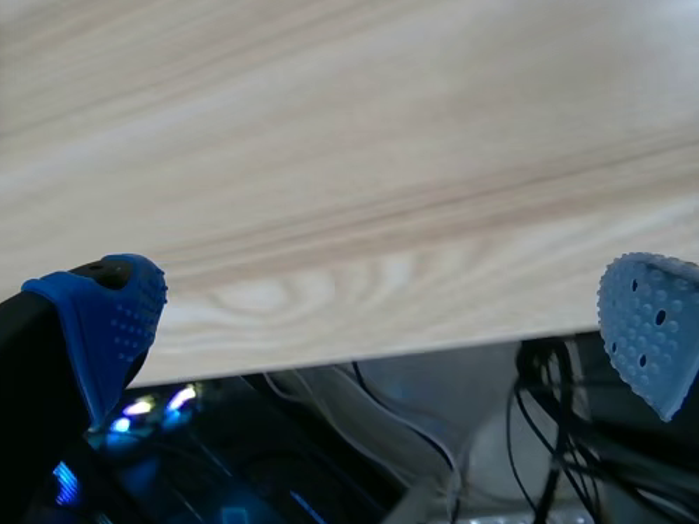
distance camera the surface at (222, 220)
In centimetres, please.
It's about 22.8 cm away.
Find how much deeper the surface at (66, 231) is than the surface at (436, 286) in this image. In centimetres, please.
I'd say 7.3 cm.
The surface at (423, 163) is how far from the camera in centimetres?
Approximately 19.4 cm.
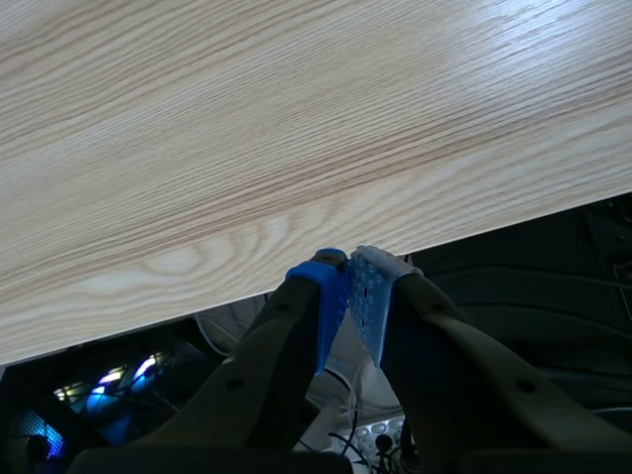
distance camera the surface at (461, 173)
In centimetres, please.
It's about 17.1 cm away.
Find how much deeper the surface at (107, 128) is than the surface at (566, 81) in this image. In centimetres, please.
I'd say 6.6 cm.
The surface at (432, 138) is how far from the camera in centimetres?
Approximately 17.5 cm.
